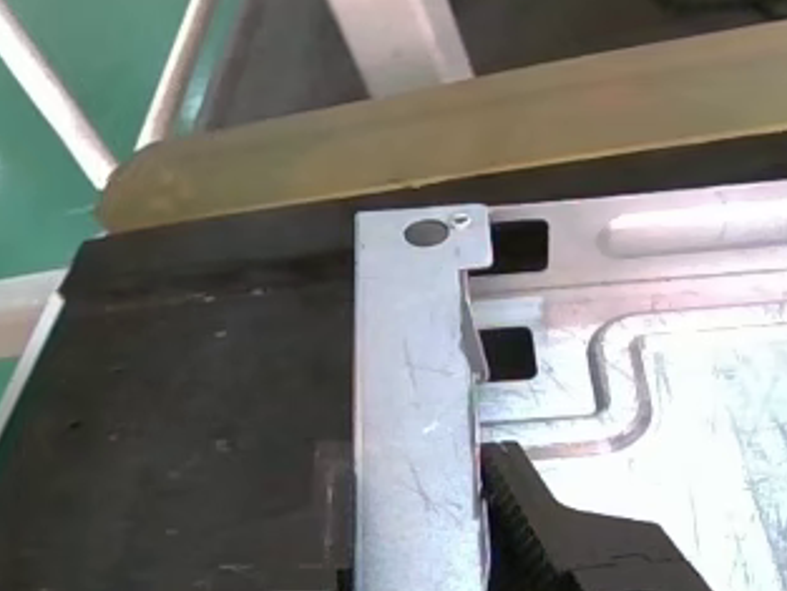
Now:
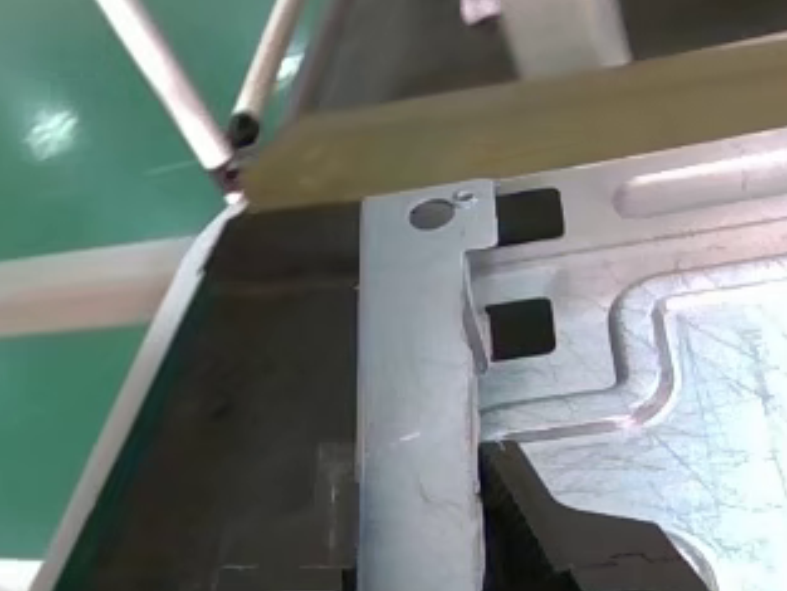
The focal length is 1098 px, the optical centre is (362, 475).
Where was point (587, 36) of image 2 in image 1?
[429, 58]
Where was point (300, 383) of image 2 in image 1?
[150, 394]
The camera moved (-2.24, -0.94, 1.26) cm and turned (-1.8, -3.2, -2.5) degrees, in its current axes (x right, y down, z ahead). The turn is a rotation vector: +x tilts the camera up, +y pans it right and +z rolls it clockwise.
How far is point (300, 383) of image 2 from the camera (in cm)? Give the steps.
In image 1: (150, 394)
Lens distortion: small
Corrected for the turn = (150, 394) rotated by (1.8, 3.2, 2.5) degrees = (217, 352)
Shift in x = 217 - 300 = -83 px
Pixels from centre = 217 - 362 = -145 px
Depth = (focal length * move right - pixels from centre * move ahead) / shift = (1098 * (-2.24) - (-145) * 1.26) / (-83) = (-2459.52 - (-182.7)) / (-83) = -2276.82 / (-83) = 27.4 cm
